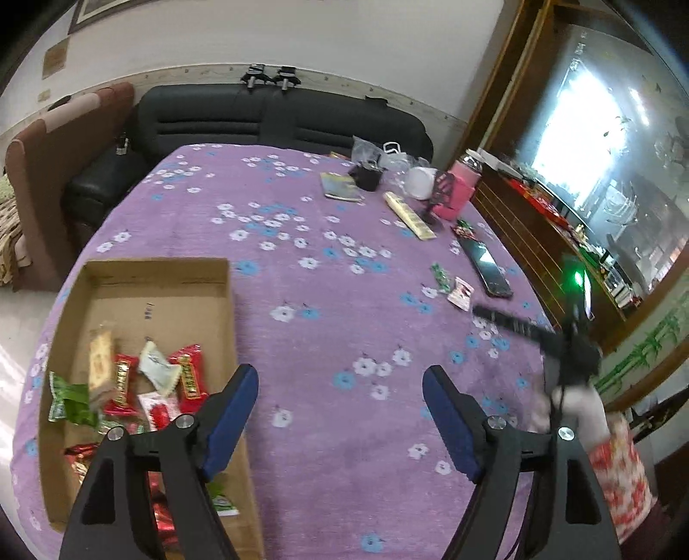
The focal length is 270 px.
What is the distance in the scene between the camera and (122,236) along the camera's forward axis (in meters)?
0.284

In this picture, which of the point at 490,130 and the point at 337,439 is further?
the point at 490,130

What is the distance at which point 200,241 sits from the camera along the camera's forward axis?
0.327 m

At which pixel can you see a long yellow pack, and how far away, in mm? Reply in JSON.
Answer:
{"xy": [409, 215], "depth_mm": 505}

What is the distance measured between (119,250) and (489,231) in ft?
2.573

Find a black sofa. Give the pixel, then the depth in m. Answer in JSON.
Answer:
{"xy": [275, 116], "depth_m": 1.117}

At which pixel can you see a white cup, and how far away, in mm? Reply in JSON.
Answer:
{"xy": [420, 183], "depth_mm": 565}

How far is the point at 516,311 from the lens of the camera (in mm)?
425

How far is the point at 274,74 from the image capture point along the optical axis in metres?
1.057

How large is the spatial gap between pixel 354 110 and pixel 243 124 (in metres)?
0.620

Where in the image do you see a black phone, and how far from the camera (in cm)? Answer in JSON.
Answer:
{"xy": [486, 267], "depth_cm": 47.7}

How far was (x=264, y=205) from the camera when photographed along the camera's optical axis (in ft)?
1.395

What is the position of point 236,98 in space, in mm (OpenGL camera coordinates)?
(-541, 1037, -1007)

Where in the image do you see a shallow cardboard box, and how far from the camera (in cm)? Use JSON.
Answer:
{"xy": [163, 301], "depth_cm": 25.0}

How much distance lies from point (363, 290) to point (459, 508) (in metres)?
0.297

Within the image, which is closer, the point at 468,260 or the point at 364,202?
the point at 468,260

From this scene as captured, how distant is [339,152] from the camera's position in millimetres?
1290

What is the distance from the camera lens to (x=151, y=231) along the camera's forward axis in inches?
12.19

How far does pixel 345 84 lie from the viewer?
4.016 feet

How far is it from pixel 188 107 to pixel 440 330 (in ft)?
5.029

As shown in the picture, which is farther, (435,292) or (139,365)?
(435,292)

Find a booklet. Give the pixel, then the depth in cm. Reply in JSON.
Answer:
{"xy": [342, 187], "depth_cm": 53.2}

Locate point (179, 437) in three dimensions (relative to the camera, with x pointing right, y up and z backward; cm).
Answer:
(-5.0, -4.3, -6.2)
